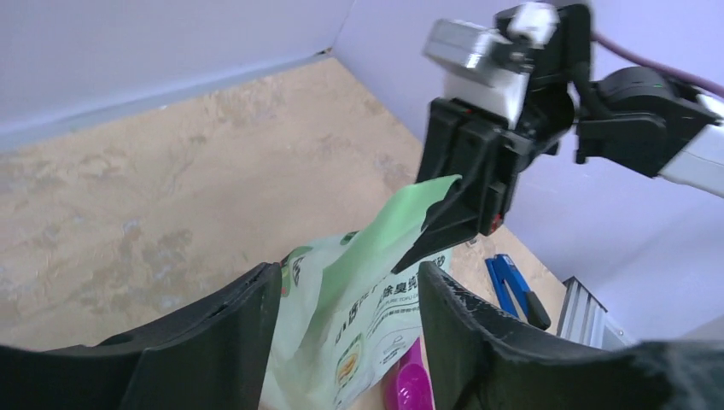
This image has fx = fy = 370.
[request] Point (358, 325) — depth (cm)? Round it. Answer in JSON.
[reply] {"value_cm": 23}
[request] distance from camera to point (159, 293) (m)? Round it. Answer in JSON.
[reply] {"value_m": 0.39}
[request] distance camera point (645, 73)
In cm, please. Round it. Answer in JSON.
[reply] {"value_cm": 28}
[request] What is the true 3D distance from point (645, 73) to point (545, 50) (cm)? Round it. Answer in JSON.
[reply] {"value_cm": 9}
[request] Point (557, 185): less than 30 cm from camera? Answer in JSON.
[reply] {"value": false}
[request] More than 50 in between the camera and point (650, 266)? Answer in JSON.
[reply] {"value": false}
